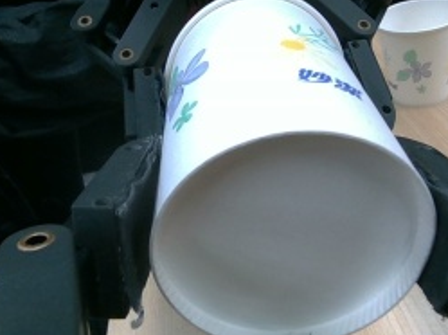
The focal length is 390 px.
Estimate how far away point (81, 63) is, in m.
0.293
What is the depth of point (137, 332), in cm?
25.8
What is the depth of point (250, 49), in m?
0.086
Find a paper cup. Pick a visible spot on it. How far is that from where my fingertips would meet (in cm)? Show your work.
Where the fingertips would meet: pixel (271, 166), depth ≈ 11.2 cm
Paper cup: pixel (292, 235), depth ≈ 7.2 cm
Ahead = object depth - fingertip depth = 7.2 - 11.2 = -4.0 cm
Right of the fingertips ≈ 0.1 cm
Down from the fingertips ≈ 1.0 cm
Distance = √(ahead² + right² + down²) = √((-4.0)² + 0.1² + 1.0²) = 4.1 cm
